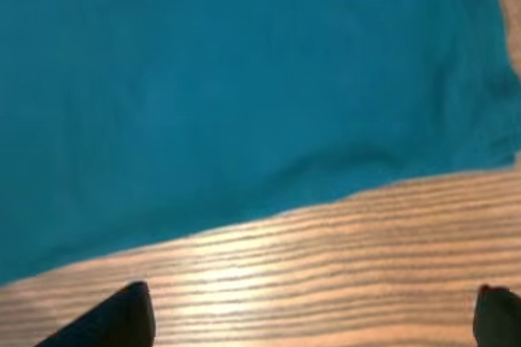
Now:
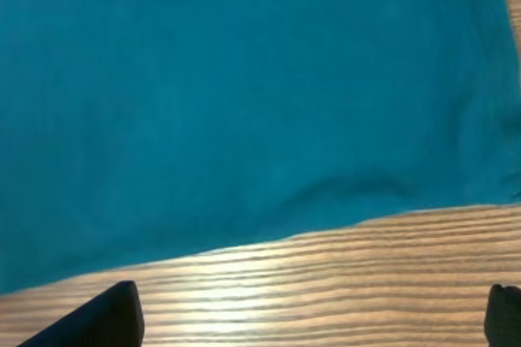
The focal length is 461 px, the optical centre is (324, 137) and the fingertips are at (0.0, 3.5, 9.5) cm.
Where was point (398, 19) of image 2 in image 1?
out of view
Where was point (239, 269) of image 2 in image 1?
[232, 249]
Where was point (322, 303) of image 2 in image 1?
[316, 280]
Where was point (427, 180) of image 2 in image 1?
[415, 149]
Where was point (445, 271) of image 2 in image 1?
[437, 240]
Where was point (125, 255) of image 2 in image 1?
[116, 242]
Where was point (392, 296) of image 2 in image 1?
[386, 269]
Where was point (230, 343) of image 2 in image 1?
[227, 324]
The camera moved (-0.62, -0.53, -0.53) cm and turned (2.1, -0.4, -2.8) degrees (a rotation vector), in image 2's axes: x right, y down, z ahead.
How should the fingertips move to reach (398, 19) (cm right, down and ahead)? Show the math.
Same point in image 1: out of view, so can't triangulate
Depth: about 23.3 cm
Right of the camera = (x - centre x) * depth / focal length = (398 - 324) * 23.3 / 461 = 3.7 cm
Down from the camera = (y - centre y) * depth / focal length = (19 - 137) * 23.3 / 461 = -6.0 cm
Offset = (right, down, depth) - fingertips = (3.7, -6.0, 23.3) - (0.0, 3.5, 9.5) = (3.7, -9.5, 13.8) cm
Between the fingers? no
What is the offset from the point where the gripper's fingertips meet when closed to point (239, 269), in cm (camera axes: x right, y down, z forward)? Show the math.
Same point in image 1: (232, 249)
Lens distortion: small, but the point shifts too little to triangulate reliably
Depth: about 29.1 cm
Right of the camera = (x - centre x) * depth / focal length = (239 - 324) * 29.1 / 461 = -5.4 cm
Down from the camera = (y - centre y) * depth / focal length = (269 - 137) * 29.1 / 461 = 8.3 cm
Offset = (right, down, depth) - fingertips = (-5.4, 8.3, 29.1) - (0.0, 3.5, 9.5) = (-5.4, 4.8, 19.6) cm
Between the fingers? no
